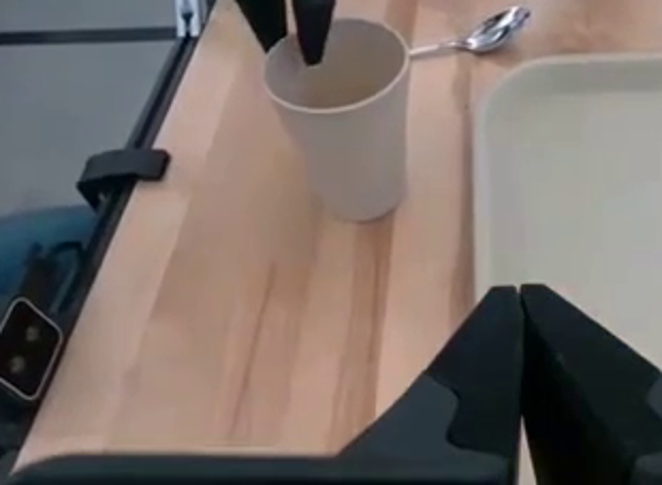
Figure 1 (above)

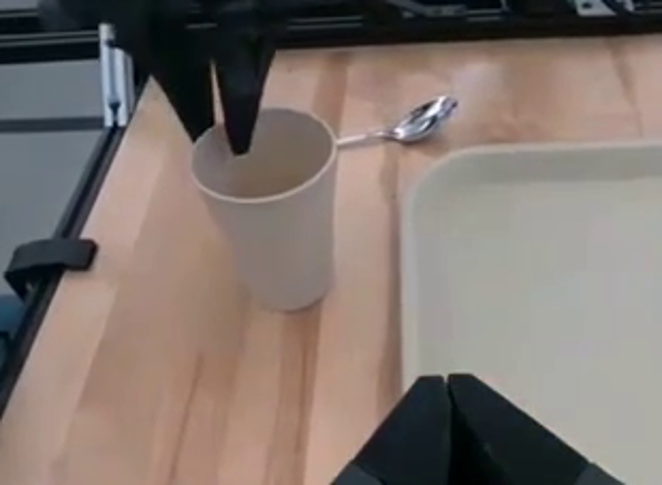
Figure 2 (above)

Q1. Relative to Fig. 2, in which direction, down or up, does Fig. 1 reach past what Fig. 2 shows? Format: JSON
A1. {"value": "down"}

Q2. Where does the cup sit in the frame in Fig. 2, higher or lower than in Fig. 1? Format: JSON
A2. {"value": "lower"}

